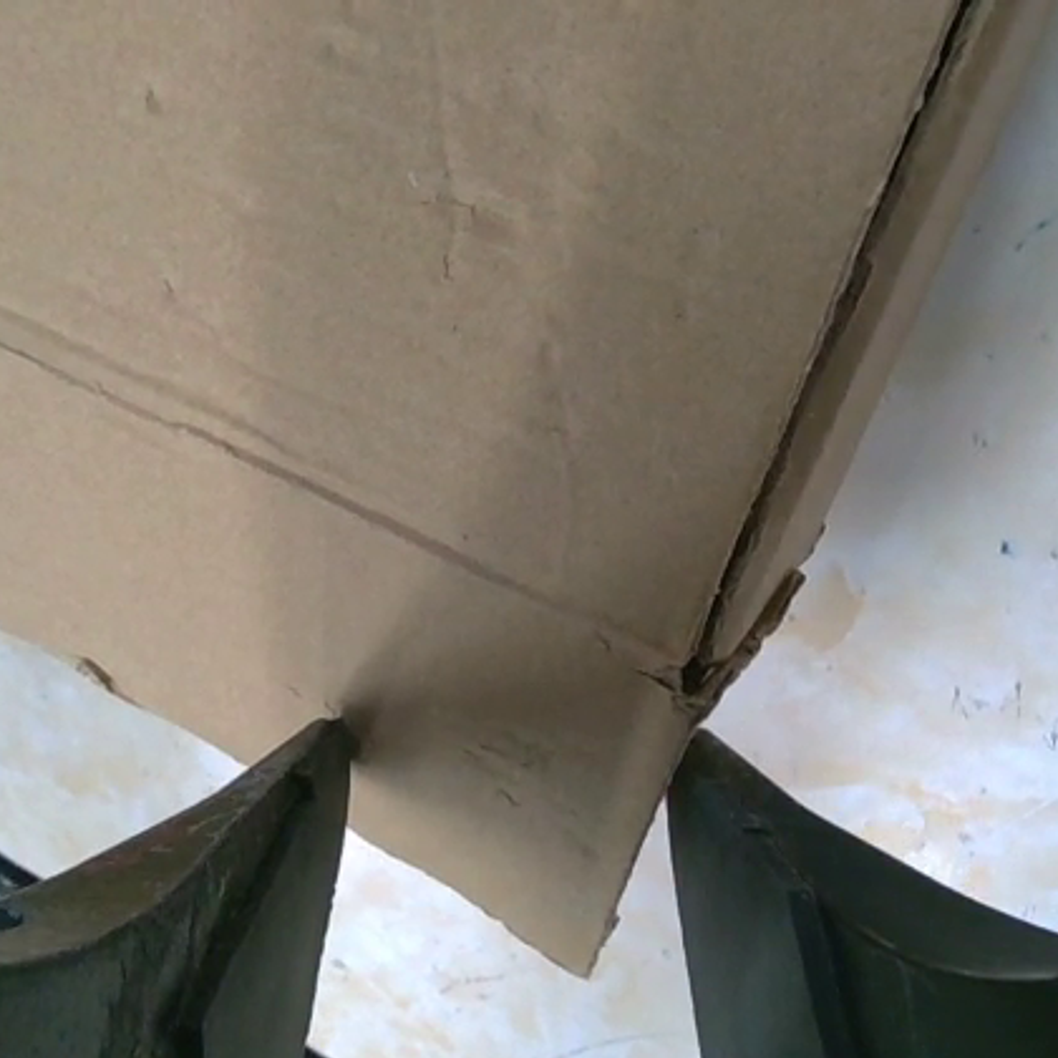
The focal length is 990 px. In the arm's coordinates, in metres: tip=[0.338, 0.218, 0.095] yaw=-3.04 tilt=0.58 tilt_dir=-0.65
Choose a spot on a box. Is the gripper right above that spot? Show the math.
Box: at (396, 366)
Where the gripper would land: (496, 746)
Error right in the picture: about -0.008 m
Error up in the picture: about 0.058 m
Picture right, in the arm's axes = (cos(yaw), sin(yaw)) = (cos(-3.04), sin(-3.04)) = (-0.995, -0.101)
Picture up, in the arm's axes = (-sin(yaw), cos(yaw)) = (0.101, -0.995)
Move = error right * picture right + error up * picture up = -0.008 * (-0.995, -0.101) + 0.058 * (0.101, -0.995) = (0.014, -0.057) m
Goal = tip + move = (0.338, 0.218) + (0.014, -0.057) = (0.352, 0.161) m
Length of the move = sqrt(0.014^2 + (-0.057)^2) = 0.059 m
Lined up (within 0.02 m)? 0.059 >= 0.02, so no
